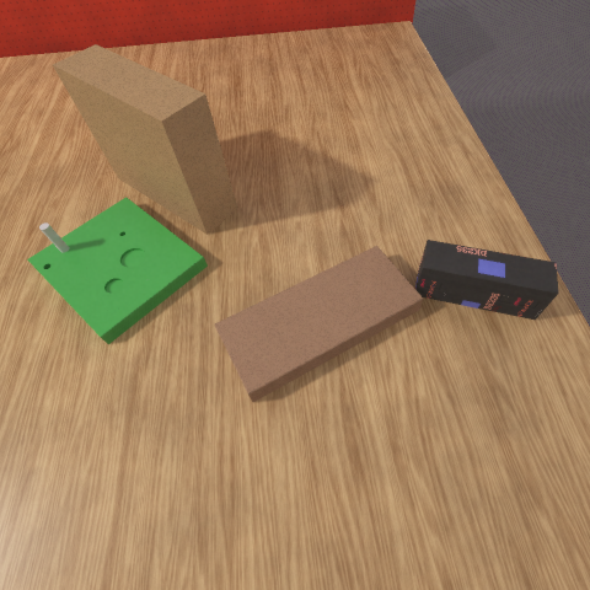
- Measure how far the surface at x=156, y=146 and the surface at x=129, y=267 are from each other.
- 11.7cm
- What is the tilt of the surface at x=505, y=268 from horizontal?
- 0 deg
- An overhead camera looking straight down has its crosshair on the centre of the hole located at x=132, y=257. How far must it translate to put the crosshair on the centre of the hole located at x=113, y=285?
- 3.5cm
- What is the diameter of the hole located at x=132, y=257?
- 2.4cm
